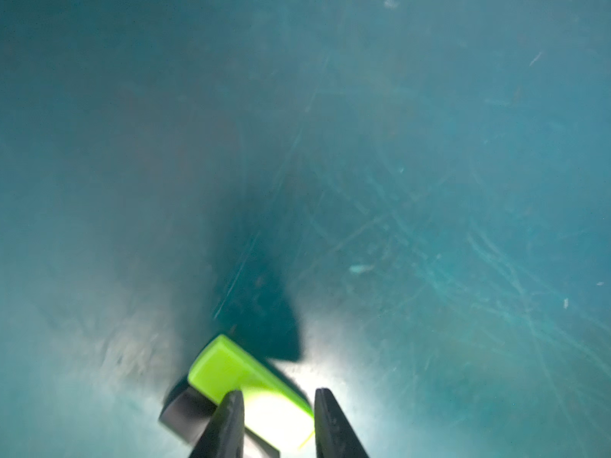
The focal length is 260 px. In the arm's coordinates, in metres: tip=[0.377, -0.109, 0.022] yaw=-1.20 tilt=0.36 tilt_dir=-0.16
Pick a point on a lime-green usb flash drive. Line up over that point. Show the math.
Lime-green usb flash drive: at (235, 372)
Going straight down, the gripper lands at: (276, 365)
Gap right in the image ≈ -0.016 m
Gap up in the image ≈ 0.003 m
Image right, in the arm's axes = (cos(yaw), sin(yaw)) = (cos(-1.20), sin(-1.20)) = (0.362, -0.932)
Image up, in the arm's axes = (-sin(yaw), cos(yaw)) = (0.932, 0.362)
Move = gap right · image right + gap up · image up = -0.016 · (0.362, -0.932) + 0.003 · (0.932, 0.362) = (-0.003, 0.016) m
Goal = tip + move = (0.377, -0.109) + (-0.003, 0.016) = (0.374, -0.093) m
Distance to move = √((-0.003)² + 0.016²) = 0.016 m
Lined up before moving (within 0.02 m)? 0.016 < 0.02, so yes
